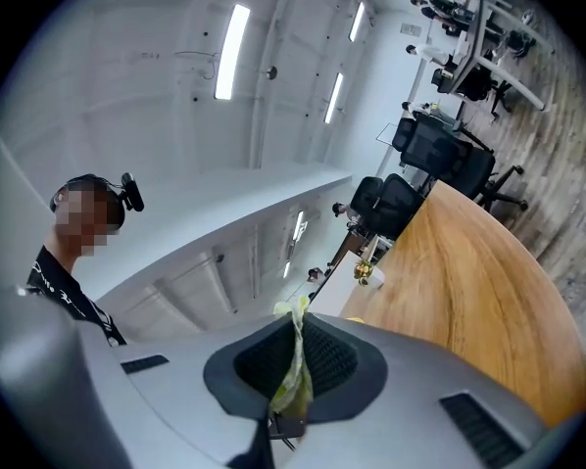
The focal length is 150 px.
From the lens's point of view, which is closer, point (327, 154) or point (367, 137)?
point (367, 137)

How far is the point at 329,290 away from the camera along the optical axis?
115.0 centimetres

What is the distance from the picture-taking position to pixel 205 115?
1.882 metres

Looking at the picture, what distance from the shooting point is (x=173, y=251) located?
121.4 cm

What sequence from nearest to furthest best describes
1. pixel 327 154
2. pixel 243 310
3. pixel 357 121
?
pixel 357 121 → pixel 327 154 → pixel 243 310

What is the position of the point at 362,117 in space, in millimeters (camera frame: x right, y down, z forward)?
(1985, -3481, 3458)

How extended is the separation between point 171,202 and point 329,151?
469.6 centimetres

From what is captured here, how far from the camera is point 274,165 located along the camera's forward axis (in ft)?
11.500

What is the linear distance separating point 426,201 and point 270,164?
3.537 meters

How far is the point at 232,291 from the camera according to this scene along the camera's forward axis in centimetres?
509.9

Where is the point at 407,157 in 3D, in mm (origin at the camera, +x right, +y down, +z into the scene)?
(1158, -807, 1188)

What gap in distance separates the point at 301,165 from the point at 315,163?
0.855m

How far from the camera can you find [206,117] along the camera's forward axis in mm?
1922

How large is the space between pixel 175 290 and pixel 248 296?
3557 millimetres

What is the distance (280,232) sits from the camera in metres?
5.478

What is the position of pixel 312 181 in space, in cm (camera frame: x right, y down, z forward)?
(42.3, -119.0, 320.7)

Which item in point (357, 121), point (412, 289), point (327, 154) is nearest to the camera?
point (412, 289)

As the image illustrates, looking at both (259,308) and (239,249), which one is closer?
(239,249)

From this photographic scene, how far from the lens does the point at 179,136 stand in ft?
5.866

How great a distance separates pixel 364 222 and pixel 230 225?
1442 millimetres

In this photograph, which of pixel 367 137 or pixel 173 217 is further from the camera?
pixel 367 137

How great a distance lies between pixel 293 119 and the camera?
3159mm

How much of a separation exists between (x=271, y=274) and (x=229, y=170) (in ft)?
16.001
